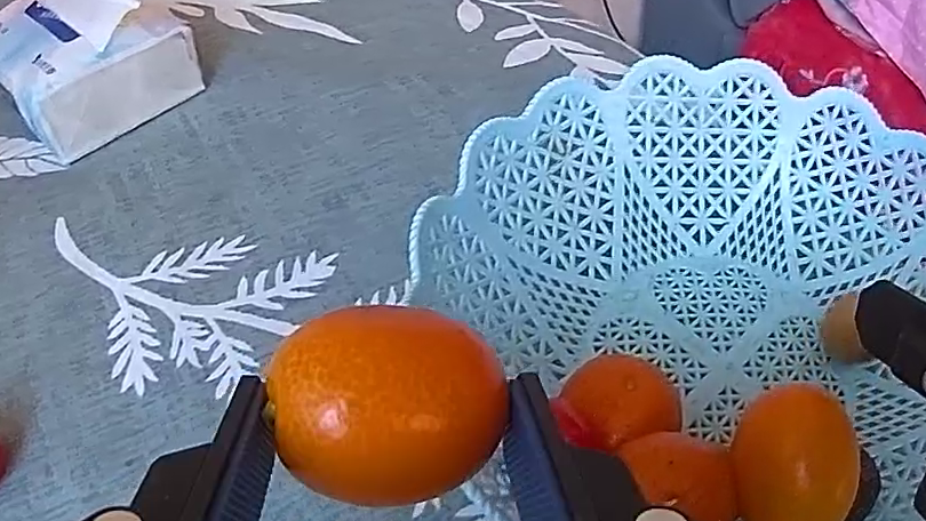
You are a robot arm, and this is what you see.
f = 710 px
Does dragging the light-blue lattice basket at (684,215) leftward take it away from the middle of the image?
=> no
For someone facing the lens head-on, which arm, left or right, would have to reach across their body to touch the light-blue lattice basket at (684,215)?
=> right
